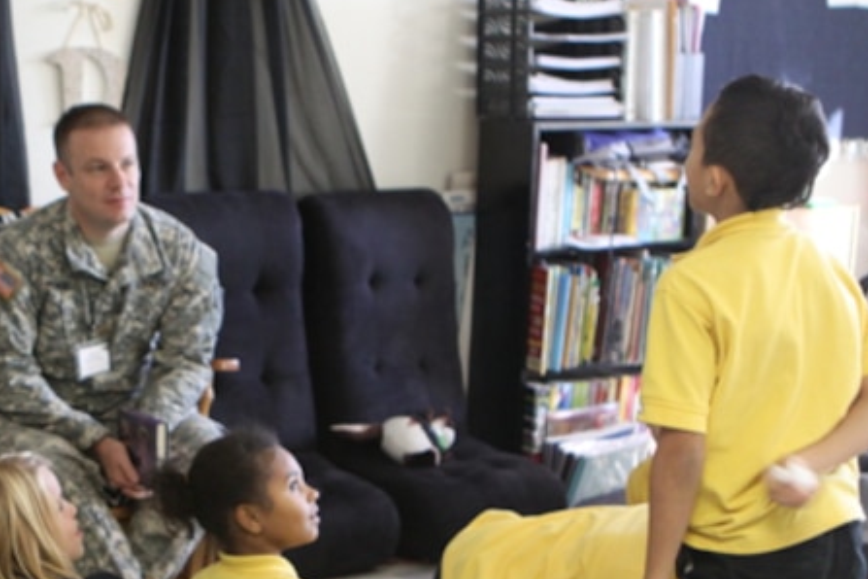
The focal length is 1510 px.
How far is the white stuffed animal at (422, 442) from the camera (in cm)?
438.3
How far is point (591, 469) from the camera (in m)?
4.77
